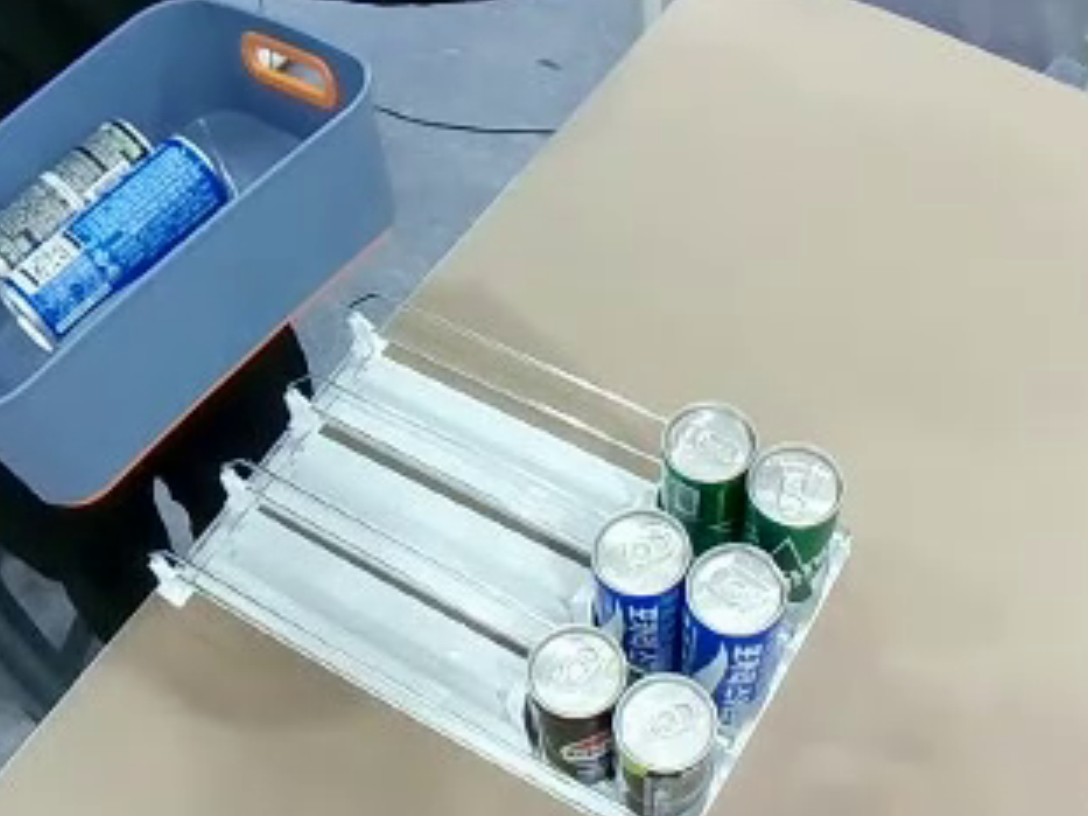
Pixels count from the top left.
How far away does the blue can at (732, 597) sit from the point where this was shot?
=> I'd say 61.7 cm.
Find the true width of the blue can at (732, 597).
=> Just about 5.1 cm.
